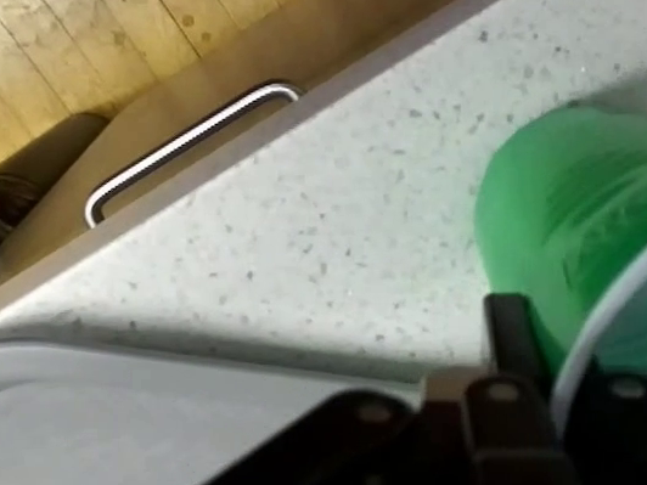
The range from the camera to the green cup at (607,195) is 0.15 m.
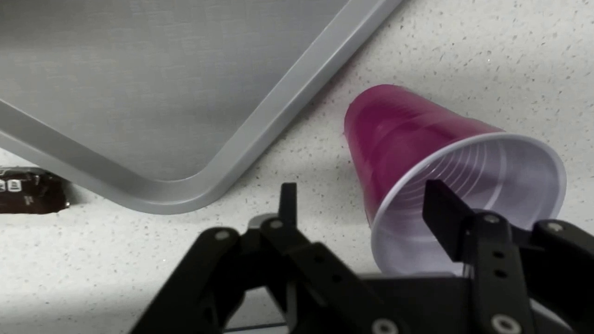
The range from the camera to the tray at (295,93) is 0.22 m.
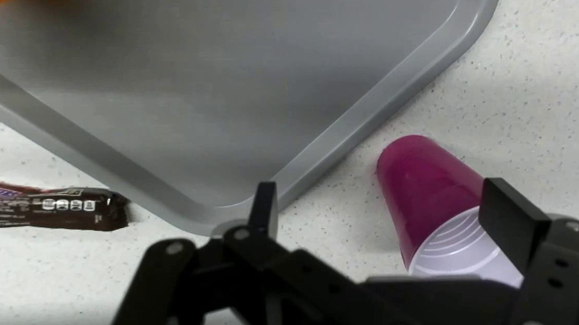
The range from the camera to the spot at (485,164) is 0.33 m.
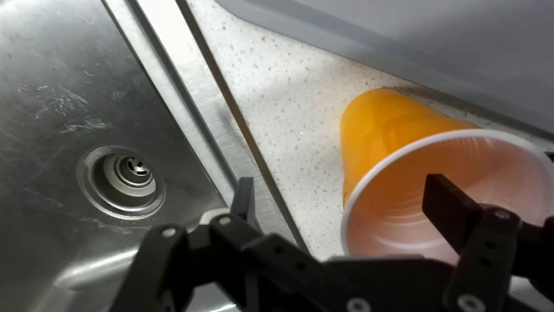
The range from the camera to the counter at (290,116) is 0.24 m.
